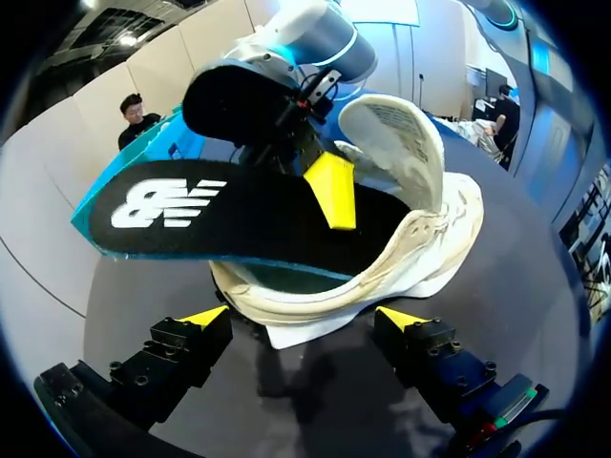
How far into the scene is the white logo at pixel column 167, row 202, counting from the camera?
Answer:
66 millimetres
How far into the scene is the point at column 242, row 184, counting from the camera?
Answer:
89 millimetres
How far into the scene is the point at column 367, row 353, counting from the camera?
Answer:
149 millimetres
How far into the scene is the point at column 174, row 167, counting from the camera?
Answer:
75 millimetres
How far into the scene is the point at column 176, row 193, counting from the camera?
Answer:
70 millimetres
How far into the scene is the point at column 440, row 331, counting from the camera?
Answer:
65 millimetres
